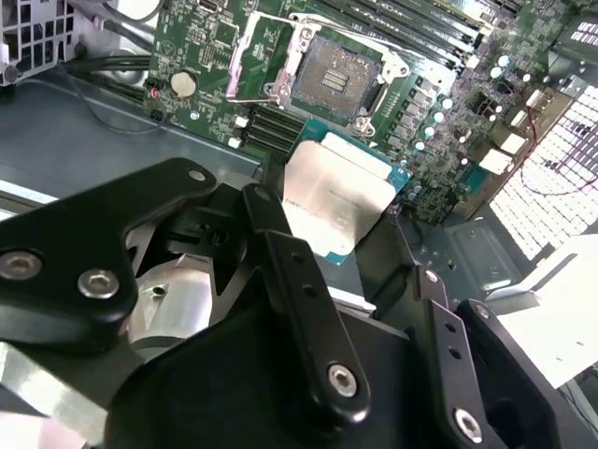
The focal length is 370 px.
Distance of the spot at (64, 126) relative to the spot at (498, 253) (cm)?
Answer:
33.4
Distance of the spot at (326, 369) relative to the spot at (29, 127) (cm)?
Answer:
27.4
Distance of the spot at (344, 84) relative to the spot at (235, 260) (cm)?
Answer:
23.4
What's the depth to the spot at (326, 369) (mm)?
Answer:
62
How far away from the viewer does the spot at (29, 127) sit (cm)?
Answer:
24.5
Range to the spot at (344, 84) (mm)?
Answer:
301
